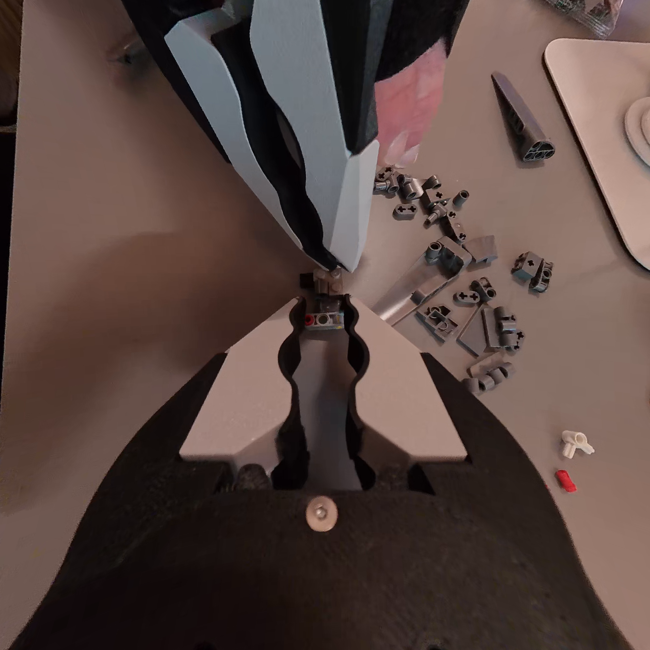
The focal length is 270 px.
Between the spot at pixel [577, 587] and the spot at pixel [542, 468], the object deeper in the scene is the spot at pixel [542, 468].
Subtracting the depth of the spot at pixel [40, 397] from that of the spot at pixel [455, 236] gives 4.7 centimeters.
Between the spot at pixel [633, 319] and the spot at pixel [462, 23], the one that lies farther from the camera is the spot at pixel [462, 23].
Along the camera's viewing axis, the spot at pixel [231, 425] is 6.9 centimeters out.
The real-world distance between the spot at pixel [577, 587] and the spot at pixel [40, 397] is approximately 19.3 centimeters.
